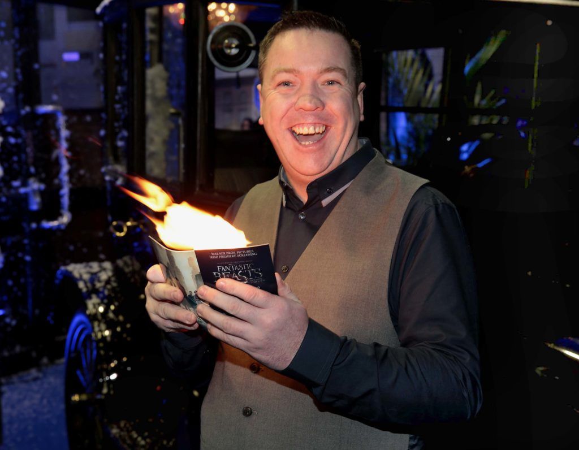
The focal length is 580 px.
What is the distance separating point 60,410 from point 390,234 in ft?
12.7

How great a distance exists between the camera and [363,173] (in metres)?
1.66

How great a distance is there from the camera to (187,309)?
4.47 ft

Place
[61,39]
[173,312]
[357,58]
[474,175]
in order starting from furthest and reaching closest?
[61,39]
[474,175]
[357,58]
[173,312]

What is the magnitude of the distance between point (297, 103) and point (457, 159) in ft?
2.55

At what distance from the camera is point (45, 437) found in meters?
3.99

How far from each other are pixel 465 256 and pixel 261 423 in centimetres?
69

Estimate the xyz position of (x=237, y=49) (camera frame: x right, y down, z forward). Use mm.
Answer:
(-222, -746, 2453)

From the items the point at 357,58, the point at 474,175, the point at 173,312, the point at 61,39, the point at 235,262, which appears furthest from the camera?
the point at 61,39

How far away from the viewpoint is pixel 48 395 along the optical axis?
4.65 m

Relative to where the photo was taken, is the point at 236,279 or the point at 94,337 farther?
the point at 94,337

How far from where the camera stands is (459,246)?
143 centimetres

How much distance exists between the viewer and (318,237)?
5.18 feet

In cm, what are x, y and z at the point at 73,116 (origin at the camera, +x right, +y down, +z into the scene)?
(-227, -113, 605)

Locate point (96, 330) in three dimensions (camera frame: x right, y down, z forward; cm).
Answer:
(-105, 58, 314)

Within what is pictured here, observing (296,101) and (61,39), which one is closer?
(296,101)

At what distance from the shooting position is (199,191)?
266 centimetres

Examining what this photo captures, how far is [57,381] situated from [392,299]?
13.9ft

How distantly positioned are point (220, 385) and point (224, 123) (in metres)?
1.40

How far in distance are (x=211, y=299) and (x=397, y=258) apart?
0.51 metres

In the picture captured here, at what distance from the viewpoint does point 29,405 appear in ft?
14.7

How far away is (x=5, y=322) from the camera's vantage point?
203 inches

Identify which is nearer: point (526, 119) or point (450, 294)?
point (450, 294)
